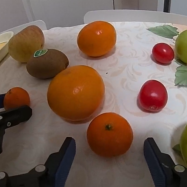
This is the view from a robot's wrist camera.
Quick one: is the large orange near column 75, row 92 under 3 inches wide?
Yes
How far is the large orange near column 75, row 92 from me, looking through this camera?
11.4 centimeters, roughly.
